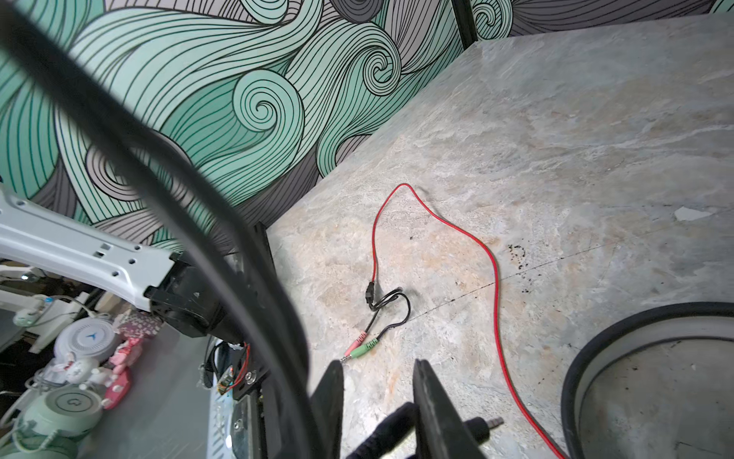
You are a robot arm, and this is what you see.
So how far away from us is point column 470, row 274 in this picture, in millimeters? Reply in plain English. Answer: From where the picture was taken, point column 470, row 274 is about 297 mm away.
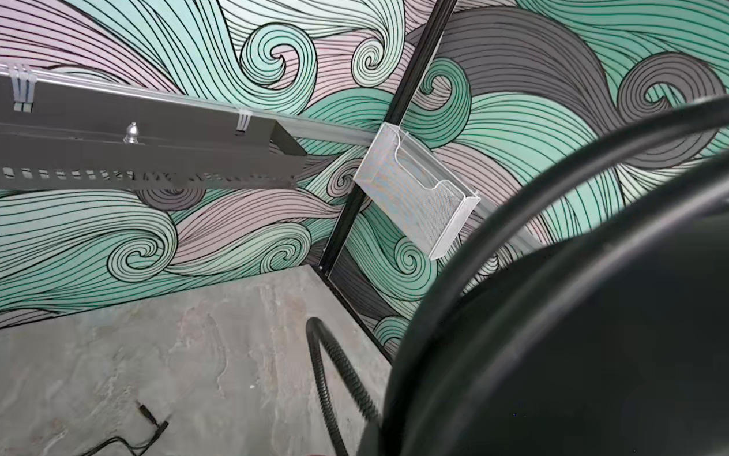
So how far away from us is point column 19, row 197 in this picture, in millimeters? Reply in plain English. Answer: From where the picture was taken, point column 19, row 197 is about 585 mm away.
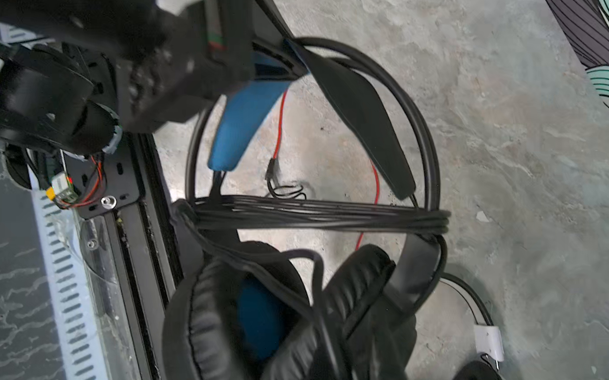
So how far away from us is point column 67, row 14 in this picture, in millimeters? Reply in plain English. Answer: From where the picture was taken, point column 67, row 14 is about 112 mm away.
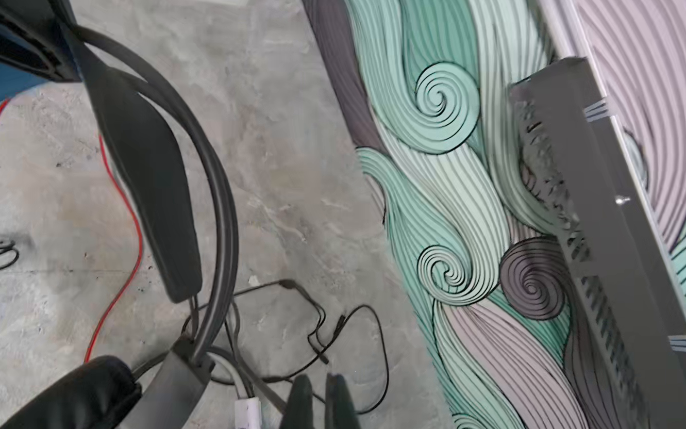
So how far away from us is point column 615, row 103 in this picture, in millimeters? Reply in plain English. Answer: From where the picture was taken, point column 615, row 103 is about 462 mm away.
